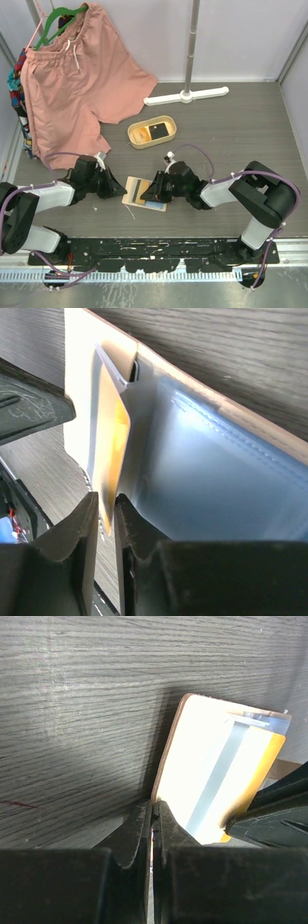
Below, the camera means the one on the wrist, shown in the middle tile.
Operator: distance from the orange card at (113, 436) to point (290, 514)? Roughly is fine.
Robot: About 3 inches, straight-line.
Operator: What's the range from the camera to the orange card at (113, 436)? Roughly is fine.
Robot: Roughly 5 inches from the viewpoint.
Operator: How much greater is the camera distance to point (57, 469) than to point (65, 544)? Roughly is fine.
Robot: Point (57, 469) sits 7 inches further back.
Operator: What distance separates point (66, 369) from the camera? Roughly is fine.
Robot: 6 inches, roughly.
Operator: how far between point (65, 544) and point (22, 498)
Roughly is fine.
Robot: 13 inches
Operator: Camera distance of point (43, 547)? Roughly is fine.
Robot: Around 3 inches.
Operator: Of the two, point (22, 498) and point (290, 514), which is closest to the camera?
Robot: The nearer one is point (290, 514).
